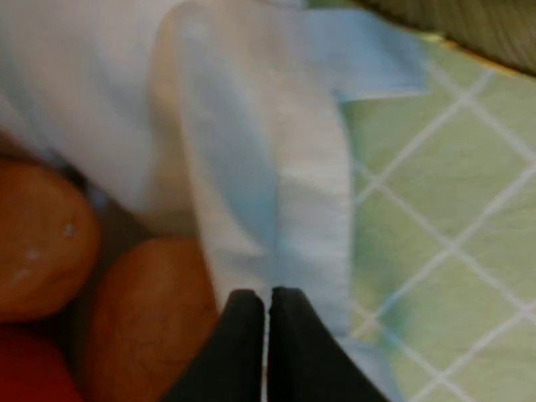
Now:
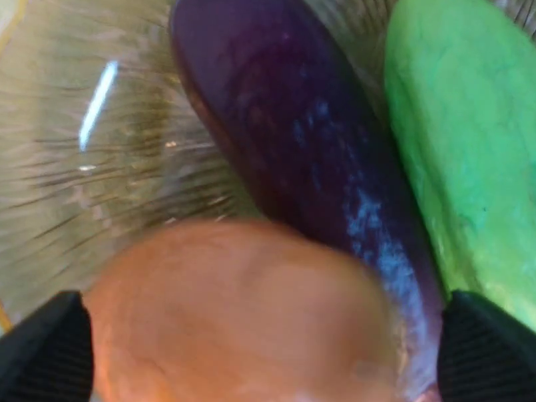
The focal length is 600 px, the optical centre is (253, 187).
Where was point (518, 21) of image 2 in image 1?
out of view
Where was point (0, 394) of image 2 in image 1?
on the gripper
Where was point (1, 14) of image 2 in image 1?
out of view
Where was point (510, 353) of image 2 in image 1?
on the gripper
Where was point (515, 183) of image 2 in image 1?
out of view
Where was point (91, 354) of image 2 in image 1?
on the gripper
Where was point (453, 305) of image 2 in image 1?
on the gripper
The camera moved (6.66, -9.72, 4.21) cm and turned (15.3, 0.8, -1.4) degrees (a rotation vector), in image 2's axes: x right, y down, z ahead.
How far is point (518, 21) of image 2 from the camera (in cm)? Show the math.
Match in image 1: out of view, so can't triangulate
Depth ≈ 20.0 cm
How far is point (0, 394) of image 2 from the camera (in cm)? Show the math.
Match in image 1: it moves with the camera, so can't triangulate
Depth ≈ 8.1 cm
